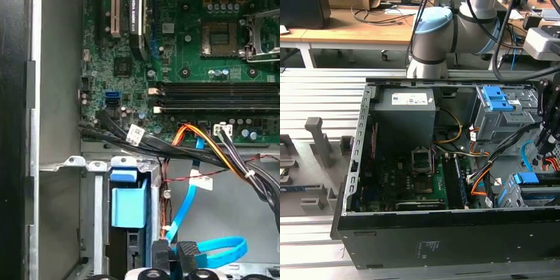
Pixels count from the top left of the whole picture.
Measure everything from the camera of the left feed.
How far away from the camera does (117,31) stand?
1.091 feet

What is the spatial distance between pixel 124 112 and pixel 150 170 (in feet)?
0.448

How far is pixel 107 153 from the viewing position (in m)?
0.359

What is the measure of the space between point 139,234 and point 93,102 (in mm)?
189

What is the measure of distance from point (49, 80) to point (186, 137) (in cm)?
14.5

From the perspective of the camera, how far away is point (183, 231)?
352 mm

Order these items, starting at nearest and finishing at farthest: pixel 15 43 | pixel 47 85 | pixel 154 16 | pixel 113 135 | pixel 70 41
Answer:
pixel 15 43, pixel 47 85, pixel 113 135, pixel 70 41, pixel 154 16

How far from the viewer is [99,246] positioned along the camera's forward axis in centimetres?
20.5

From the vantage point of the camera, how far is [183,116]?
0.331 metres

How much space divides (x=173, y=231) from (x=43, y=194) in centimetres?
12.2

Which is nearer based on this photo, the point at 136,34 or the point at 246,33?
the point at 136,34

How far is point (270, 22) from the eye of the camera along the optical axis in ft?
1.047

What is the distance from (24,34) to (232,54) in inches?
8.83

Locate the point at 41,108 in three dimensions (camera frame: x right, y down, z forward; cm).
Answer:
(-8.1, -2.6, 24.9)

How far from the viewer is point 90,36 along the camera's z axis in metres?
0.350

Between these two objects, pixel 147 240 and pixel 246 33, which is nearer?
pixel 147 240

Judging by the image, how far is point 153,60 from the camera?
0.342 metres

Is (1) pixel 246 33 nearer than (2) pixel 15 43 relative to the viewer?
No

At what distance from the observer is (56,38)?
0.277m

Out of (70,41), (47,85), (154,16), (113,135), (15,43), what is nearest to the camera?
(15,43)

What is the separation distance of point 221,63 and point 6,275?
284mm

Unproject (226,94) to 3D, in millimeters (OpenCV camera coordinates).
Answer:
(94, -49, 320)

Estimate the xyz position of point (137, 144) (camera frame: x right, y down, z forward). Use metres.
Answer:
(-0.002, 0.005, 0.277)
